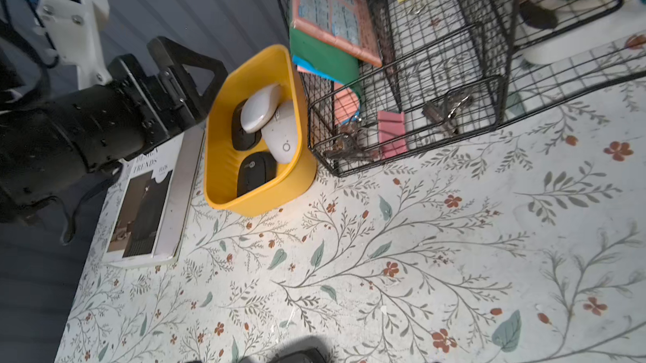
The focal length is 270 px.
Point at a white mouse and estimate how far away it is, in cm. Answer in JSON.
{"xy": [260, 105], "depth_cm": 40.1}
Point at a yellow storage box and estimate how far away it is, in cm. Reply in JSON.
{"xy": [268, 68], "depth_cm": 43.9}
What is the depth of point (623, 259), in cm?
20.8
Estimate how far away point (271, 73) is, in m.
0.441
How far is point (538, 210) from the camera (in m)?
0.244
